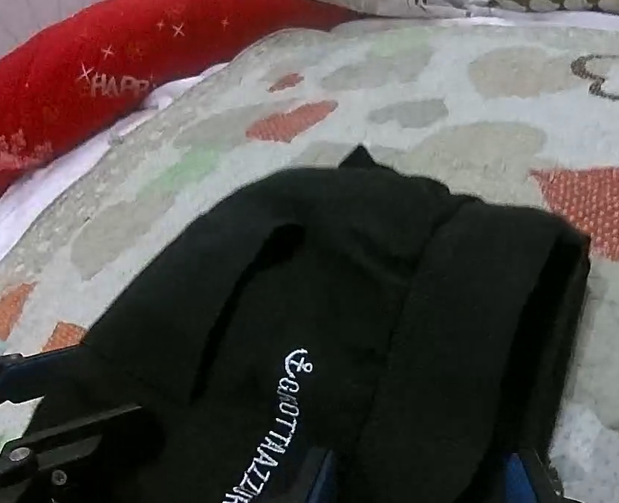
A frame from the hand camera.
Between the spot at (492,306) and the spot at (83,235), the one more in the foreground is the spot at (492,306).
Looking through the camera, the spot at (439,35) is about 518 millimeters away.
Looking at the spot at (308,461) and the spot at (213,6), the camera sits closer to the spot at (308,461).
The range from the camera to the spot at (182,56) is 745 millimeters.
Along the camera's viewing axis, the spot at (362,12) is 713 millimeters out.
